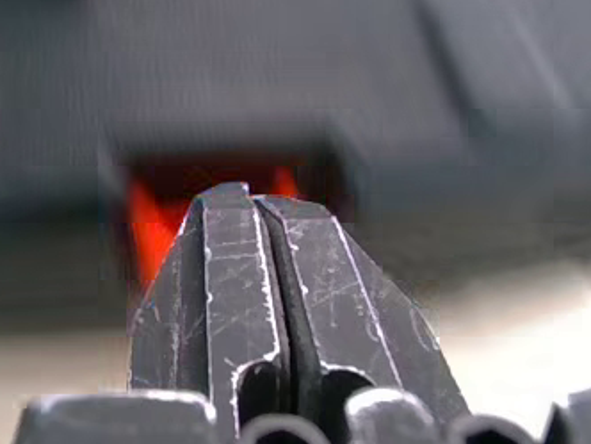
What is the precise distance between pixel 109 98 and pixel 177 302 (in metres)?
0.06

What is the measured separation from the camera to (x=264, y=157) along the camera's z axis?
114 millimetres

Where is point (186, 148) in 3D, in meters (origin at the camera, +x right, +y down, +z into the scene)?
(-0.018, -0.012, 0.112)

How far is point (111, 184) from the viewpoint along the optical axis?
0.11 meters

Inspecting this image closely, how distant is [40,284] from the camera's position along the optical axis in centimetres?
11.8

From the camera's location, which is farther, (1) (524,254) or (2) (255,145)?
(1) (524,254)

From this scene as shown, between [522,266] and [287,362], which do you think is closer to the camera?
[287,362]

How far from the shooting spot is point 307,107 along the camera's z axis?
0.12 metres

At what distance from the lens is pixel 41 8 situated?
12.5cm

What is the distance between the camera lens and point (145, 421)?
0.167ft

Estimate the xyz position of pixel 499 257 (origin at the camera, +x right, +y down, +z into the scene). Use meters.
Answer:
(0.040, 0.007, 0.145)

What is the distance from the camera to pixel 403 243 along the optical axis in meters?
0.13

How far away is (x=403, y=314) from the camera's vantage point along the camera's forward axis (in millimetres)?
72

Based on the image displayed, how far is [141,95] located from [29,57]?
2.3 cm

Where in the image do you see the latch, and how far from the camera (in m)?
[157,216], 0.114 m

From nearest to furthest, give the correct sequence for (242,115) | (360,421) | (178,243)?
(360,421), (178,243), (242,115)

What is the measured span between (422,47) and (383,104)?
0.60 inches
